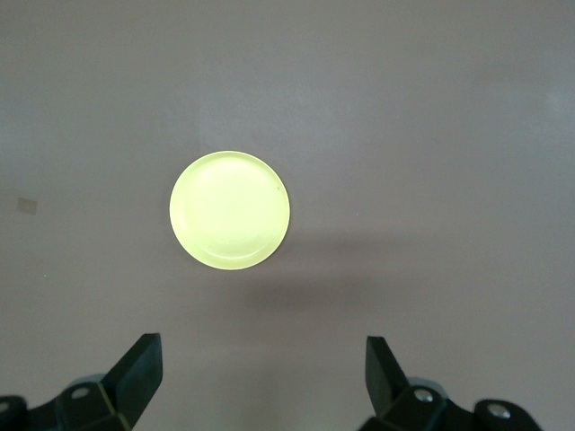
- My hand camera: how far up or down to the yellow plate near [228, 202] from my aim?
- up 3.7 cm
- How much left-right adjustment before the fingers are lined up with the yellow plate near [228, 202]?
- left 8.2 cm
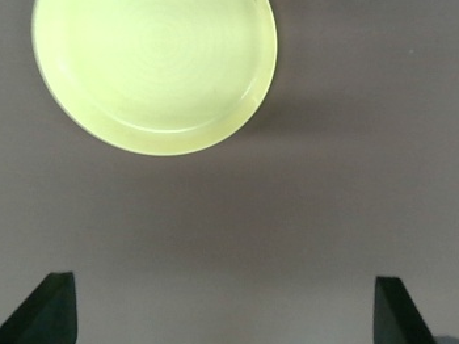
- My hand camera: how far up or down to the yellow plate near [156, 34] from my aim?
- up 8.4 cm
- How much left-right adjustment before the fingers are lined up with the yellow plate near [156, 34]?
- left 7.0 cm
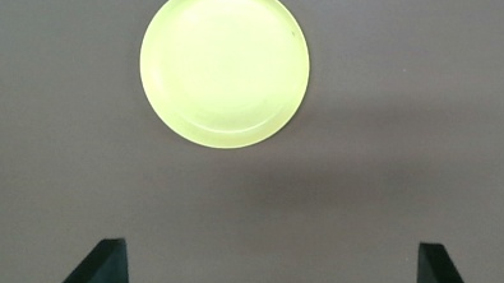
- My hand camera: how far up or down to the yellow plate near [225, 55] from my aim?
- up 3.4 cm
- How much left-right adjustment before the fingers are lined up with the yellow plate near [225, 55]?
- left 8.0 cm
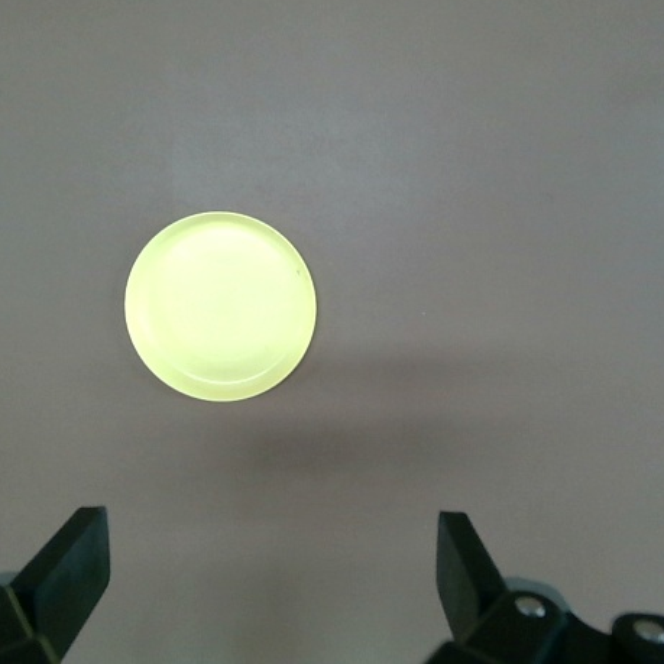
- My hand camera: how far up or down to the yellow plate near [219, 295] from my aim?
- up 3.7 cm
- How much left-right adjustment before the fingers are lined up with the yellow plate near [219, 295]?
- left 8.0 cm
